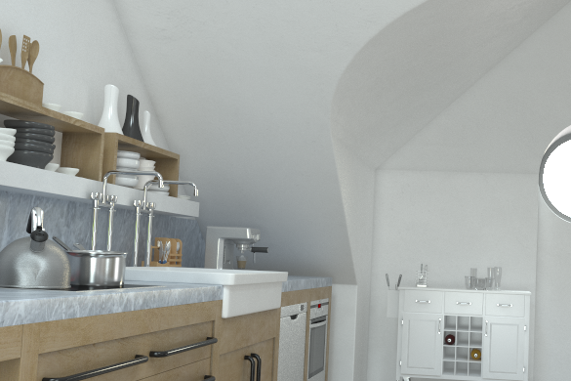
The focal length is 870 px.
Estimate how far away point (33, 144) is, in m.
3.690
